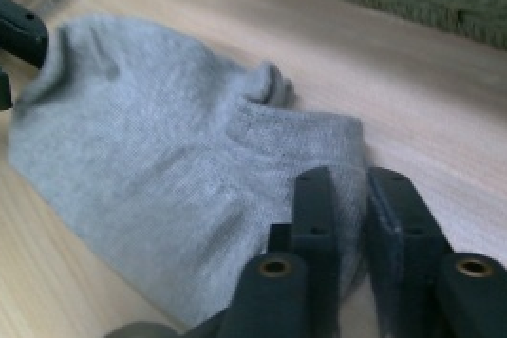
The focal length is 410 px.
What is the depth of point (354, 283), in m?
0.097
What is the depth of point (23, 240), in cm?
15.9
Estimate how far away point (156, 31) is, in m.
0.150
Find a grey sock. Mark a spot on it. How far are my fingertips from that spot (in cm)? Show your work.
Where the fingertips would meet: at (344, 206), depth ≈ 11.2 cm
Grey sock: at (164, 149), depth ≈ 12.6 cm
Ahead = object depth - fingertip depth = 12.6 - 11.2 = 1.4 cm
Right of the fingertips ≈ -5.4 cm
Down from the fingertips ≈ -1.7 cm
Total distance = √(ahead² + right² + down²) = √(1.4² + (-5.4)² + (-1.7)²) = 5.8 cm
